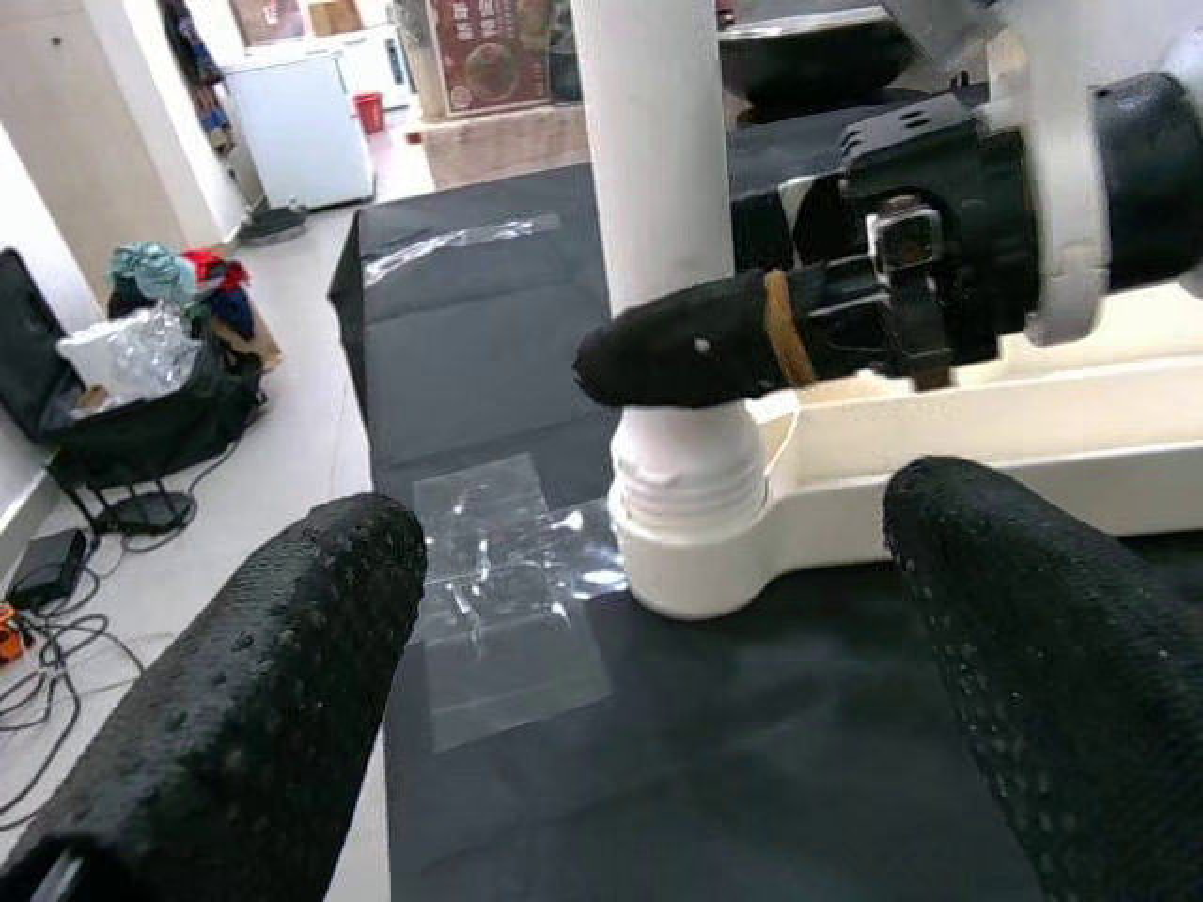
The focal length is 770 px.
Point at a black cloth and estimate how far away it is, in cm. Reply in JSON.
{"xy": [771, 752], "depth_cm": 21.1}
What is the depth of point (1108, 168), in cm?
15.2
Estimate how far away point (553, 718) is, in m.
0.229
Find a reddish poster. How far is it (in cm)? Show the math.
Position in the image: (491, 38)
Endpoints: (442, 57), (546, 57)
Size in the image = 546 - 442 = 104 px
Real size ≈ 17.6 cm
Depth = focal length · real size / size in the image = 770 · 17.6 / 104 = 130.3 cm
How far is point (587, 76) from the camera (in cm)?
20.0
